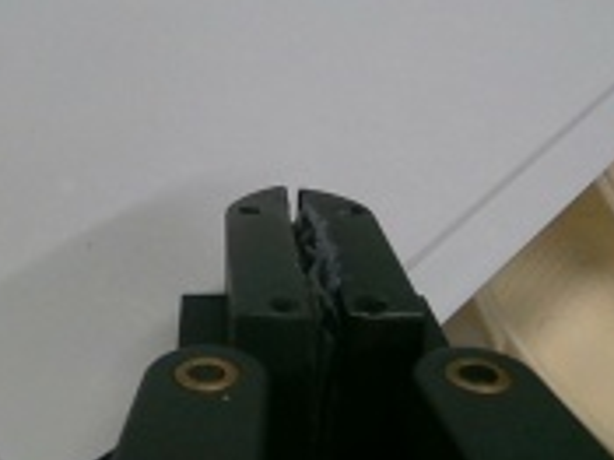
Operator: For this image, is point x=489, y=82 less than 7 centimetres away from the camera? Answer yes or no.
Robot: no
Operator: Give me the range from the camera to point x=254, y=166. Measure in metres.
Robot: around 0.136 metres
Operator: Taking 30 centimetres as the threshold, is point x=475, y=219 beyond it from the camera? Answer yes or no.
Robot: no
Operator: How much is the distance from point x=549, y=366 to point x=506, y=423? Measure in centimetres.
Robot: around 26.7 centimetres
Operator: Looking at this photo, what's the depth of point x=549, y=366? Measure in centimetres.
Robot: around 31.9 centimetres
